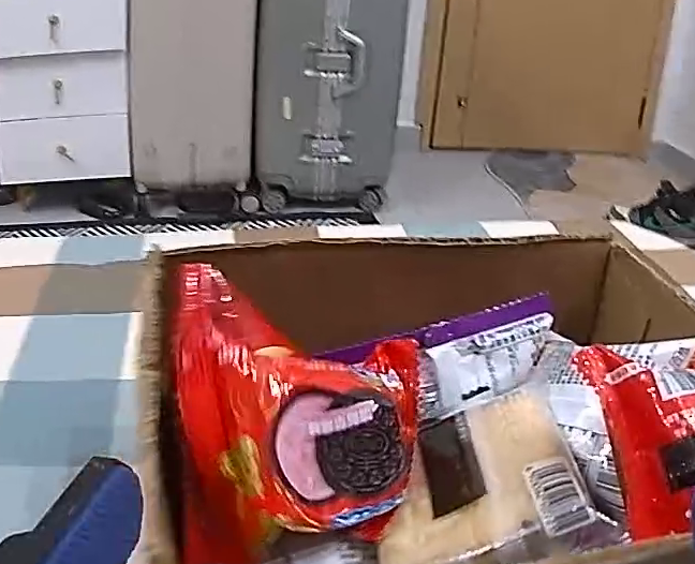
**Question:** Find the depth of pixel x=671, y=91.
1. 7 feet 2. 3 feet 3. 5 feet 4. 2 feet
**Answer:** 1. 7 feet

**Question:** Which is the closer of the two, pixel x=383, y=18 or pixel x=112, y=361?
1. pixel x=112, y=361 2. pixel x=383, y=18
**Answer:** 1. pixel x=112, y=361

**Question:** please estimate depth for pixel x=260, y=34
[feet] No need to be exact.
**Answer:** 5 feet.

